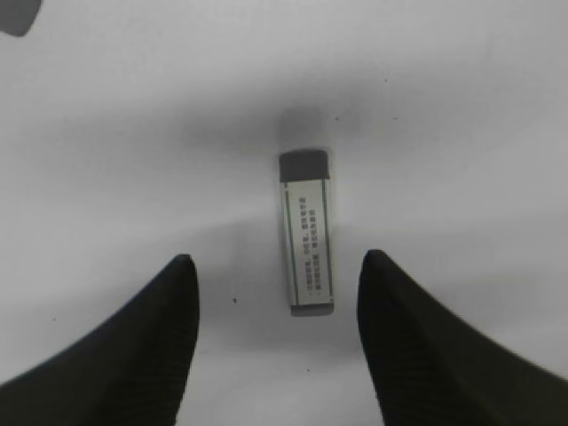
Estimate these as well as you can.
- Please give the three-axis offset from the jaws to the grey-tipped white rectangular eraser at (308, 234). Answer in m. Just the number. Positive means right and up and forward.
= 0.01, 0.00, 0.03
